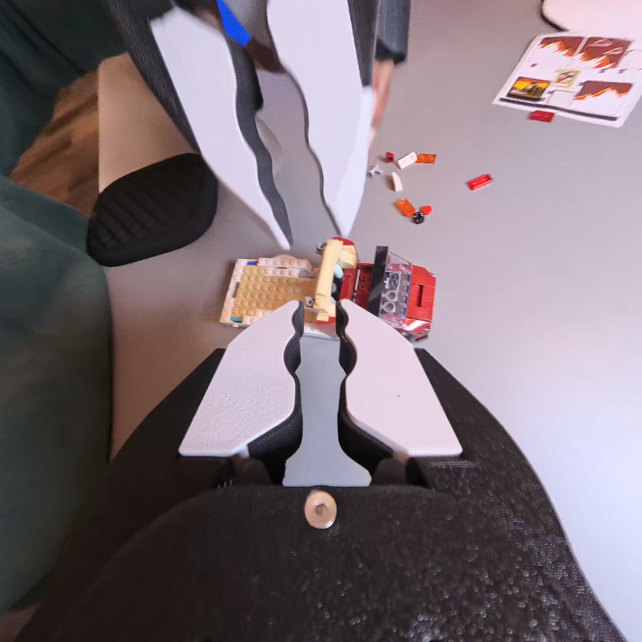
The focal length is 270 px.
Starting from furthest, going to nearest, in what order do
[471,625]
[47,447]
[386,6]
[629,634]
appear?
[47,447] > [629,634] > [386,6] > [471,625]

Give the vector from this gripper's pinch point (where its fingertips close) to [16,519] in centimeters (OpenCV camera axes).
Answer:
(-21.6, 15.0, 4.8)

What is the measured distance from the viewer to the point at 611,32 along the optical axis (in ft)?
0.75

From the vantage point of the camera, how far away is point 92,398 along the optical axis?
0.836 ft

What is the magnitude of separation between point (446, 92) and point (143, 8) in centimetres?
27.7

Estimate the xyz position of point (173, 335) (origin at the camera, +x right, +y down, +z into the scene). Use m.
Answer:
(-0.156, 0.015, 0.283)

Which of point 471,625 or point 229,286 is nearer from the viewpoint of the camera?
point 471,625

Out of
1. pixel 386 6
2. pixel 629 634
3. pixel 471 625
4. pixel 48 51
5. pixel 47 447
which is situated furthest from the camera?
pixel 48 51

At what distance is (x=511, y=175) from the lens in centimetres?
22.5

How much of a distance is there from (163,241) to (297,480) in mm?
284

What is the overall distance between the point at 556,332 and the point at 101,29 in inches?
17.05

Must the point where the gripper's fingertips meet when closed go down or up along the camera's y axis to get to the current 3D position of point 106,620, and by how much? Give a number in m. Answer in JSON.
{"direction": "down", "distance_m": 0.051}

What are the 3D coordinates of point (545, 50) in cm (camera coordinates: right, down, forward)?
(20.3, -24.5, 24.4)

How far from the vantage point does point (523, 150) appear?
228 millimetres

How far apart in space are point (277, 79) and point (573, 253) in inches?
15.15

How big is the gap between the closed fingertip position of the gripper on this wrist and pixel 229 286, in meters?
0.14

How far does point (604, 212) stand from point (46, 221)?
1.728 ft

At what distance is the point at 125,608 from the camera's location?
39mm

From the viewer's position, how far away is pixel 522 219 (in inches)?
8.40

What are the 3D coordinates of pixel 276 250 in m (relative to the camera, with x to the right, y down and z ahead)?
(-0.046, -0.071, 0.275)

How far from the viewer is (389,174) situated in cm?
26.0

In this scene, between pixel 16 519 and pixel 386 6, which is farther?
pixel 16 519

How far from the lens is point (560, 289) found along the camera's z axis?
0.19 m

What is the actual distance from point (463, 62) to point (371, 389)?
0.36 meters

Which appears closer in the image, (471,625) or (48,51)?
(471,625)

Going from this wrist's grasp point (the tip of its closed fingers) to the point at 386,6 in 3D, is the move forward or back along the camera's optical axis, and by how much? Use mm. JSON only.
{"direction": "back", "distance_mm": 49}

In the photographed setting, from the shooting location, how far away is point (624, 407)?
16.7cm
